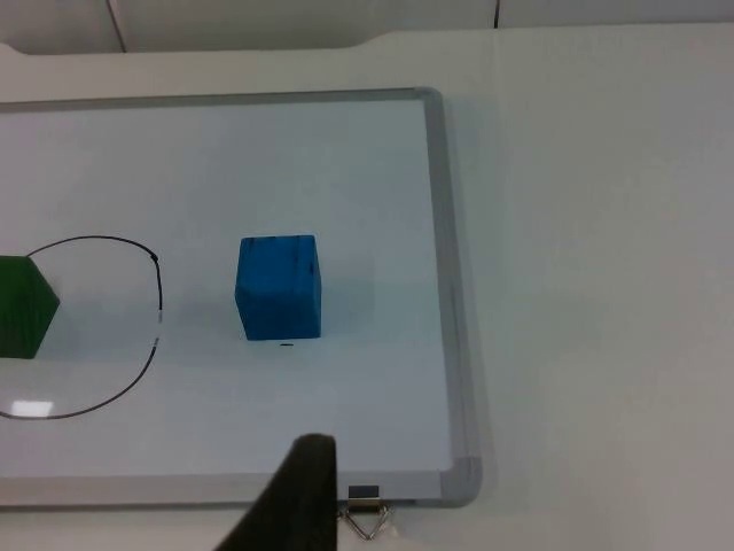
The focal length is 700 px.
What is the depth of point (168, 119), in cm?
62.5
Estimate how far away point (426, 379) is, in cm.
43.8
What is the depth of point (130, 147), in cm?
60.4
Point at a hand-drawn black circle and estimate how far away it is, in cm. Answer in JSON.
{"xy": [80, 238], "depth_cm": 53.7}
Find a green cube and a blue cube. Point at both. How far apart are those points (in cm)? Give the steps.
Green cube: at (29, 303), depth: about 45.4 cm
Blue cube: at (279, 278), depth: about 42.9 cm
Offset across the image: about 16.4 cm
Depth offset = 45.4 - 42.9 = 2.5 cm
Total distance = sqrt(offset across the image^2 + depth offset^2) = sqrt(16.4^2 + 2.5^2) = 16.6 cm
